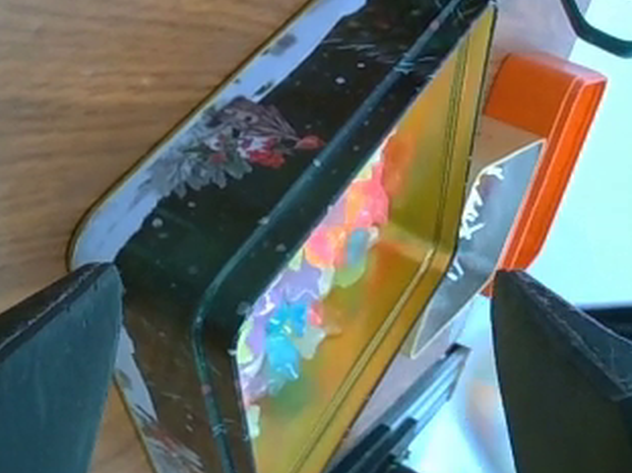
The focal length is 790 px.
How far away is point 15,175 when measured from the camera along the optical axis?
0.617 ft

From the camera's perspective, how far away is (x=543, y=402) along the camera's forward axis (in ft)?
0.37

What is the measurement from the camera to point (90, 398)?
0.13m

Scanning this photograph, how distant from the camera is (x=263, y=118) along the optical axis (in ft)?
0.78

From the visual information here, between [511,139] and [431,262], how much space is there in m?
0.14

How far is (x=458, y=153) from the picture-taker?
0.35 metres

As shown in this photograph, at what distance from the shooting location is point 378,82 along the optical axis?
246 millimetres

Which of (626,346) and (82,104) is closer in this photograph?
(626,346)

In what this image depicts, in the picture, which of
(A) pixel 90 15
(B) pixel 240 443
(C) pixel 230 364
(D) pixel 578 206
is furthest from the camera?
(D) pixel 578 206

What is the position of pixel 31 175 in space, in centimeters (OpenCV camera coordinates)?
(-6.8, -1.5, 19.3)

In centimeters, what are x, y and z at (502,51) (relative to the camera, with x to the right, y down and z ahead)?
(13.5, -13.3, 55.6)

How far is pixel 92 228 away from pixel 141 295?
2.3cm

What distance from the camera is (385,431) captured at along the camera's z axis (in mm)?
757

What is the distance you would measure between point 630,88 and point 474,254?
0.40m

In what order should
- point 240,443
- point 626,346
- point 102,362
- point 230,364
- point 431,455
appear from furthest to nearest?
point 431,455 > point 240,443 > point 230,364 > point 102,362 > point 626,346

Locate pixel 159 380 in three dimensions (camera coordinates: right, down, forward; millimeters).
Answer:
(-47, 43, 245)

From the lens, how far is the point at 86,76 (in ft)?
0.63

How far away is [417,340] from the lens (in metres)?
0.45

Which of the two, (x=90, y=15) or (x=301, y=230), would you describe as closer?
(x=90, y=15)

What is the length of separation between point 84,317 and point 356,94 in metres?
0.14

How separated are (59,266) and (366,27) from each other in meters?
0.13

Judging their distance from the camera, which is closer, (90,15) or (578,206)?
(90,15)

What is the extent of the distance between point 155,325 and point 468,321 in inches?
32.23
